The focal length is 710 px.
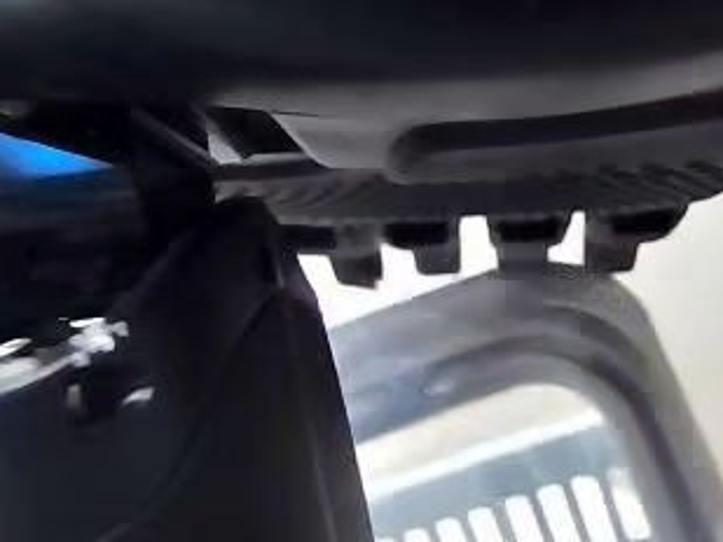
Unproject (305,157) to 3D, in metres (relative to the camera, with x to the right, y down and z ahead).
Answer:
(-0.006, -0.012, 0.074)

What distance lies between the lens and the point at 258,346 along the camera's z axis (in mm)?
65

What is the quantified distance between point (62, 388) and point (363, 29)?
0.033 metres

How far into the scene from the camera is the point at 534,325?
126 millimetres

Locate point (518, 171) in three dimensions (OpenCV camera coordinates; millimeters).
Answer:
(15, -9, 66)

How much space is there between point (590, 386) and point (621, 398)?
0.40 inches

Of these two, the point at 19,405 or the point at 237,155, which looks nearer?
the point at 19,405

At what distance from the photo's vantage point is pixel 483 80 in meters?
0.052

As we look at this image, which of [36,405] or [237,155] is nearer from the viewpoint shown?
[36,405]

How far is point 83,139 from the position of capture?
62 millimetres

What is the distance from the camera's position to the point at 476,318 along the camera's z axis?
0.125 m

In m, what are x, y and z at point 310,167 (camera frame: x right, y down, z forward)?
(-0.005, -0.011, 0.077)

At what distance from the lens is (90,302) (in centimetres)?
6.5

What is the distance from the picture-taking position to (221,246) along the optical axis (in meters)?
0.065

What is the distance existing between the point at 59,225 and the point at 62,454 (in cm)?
2.1

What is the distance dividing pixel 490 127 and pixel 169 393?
0.112 feet

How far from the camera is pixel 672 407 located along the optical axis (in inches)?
5.62

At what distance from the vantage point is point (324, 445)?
0.071 meters

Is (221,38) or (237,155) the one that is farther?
(237,155)

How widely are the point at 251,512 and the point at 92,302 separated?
0.93 inches
